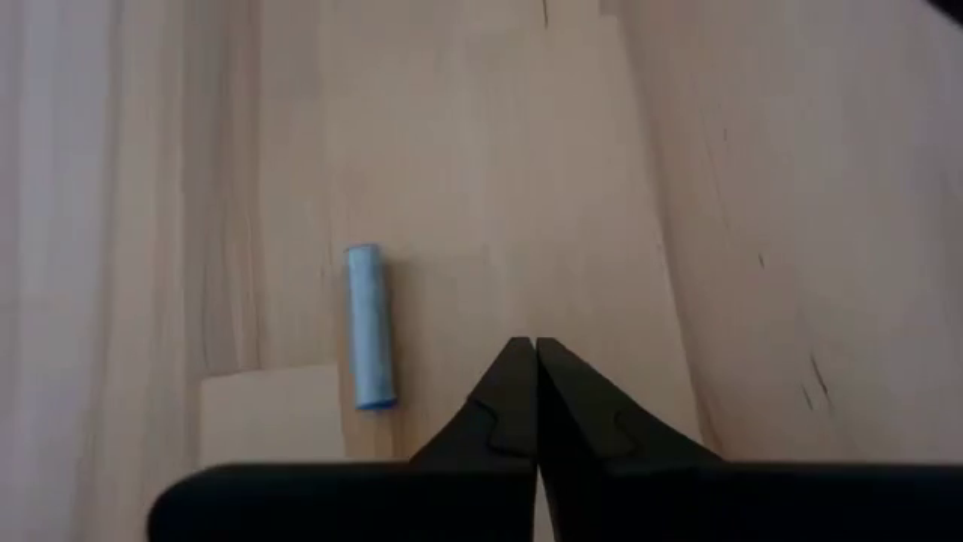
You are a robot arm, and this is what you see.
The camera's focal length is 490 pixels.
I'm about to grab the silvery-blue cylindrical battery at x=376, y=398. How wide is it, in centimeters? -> 1.0
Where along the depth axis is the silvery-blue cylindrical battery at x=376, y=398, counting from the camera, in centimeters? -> 12.8
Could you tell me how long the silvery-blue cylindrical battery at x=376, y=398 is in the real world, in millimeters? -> 44
